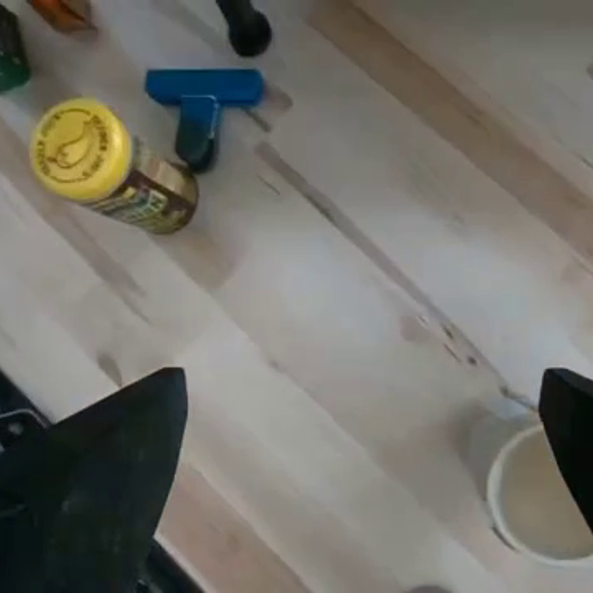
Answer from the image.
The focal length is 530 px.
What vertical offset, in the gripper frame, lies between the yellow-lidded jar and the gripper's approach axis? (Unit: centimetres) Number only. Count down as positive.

-2.7

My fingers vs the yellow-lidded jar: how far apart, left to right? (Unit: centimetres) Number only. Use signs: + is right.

-11.6

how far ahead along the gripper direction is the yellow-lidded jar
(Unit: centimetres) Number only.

16.2

